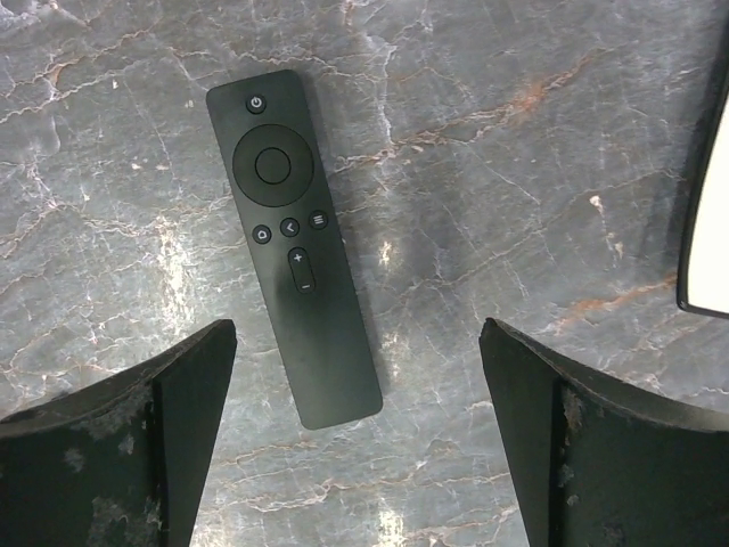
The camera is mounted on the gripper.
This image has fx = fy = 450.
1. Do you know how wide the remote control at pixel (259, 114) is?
1.5 inches
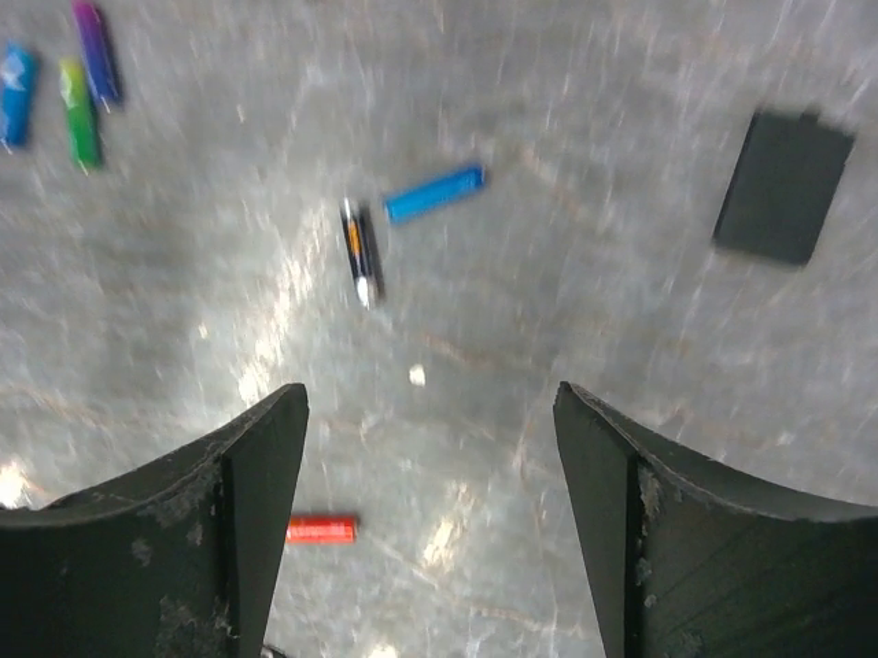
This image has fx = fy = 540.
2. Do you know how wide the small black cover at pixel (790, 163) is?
1.5 inches
